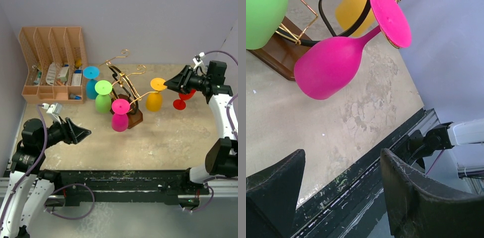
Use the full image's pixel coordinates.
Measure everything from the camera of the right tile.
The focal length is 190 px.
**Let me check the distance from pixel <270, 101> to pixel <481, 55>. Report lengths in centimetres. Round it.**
70 cm

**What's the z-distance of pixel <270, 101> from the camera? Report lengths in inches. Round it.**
14 in

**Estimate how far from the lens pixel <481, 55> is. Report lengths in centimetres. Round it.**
69 cm

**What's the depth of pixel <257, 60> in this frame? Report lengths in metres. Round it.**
0.37 m

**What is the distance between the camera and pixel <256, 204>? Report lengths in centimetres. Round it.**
7 cm

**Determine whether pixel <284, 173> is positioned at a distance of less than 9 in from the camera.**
yep

